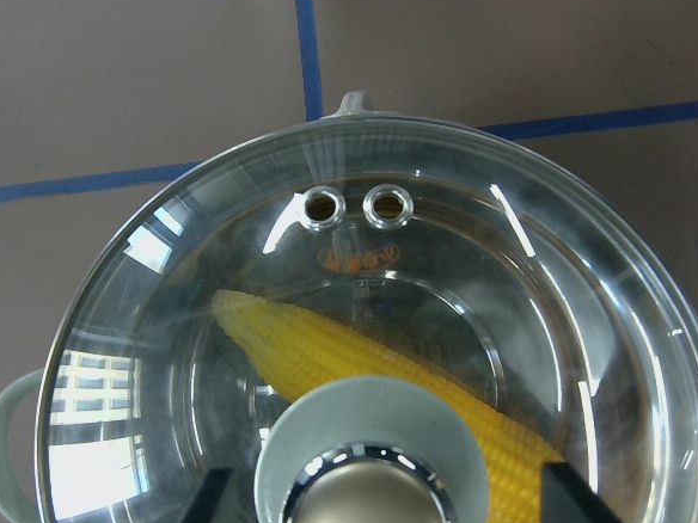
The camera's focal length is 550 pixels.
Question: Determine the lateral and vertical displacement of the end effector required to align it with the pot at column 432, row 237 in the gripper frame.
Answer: Move the gripper 1 in to the right and 3 in up.

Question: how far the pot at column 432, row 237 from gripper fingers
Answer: Close to 5 in.

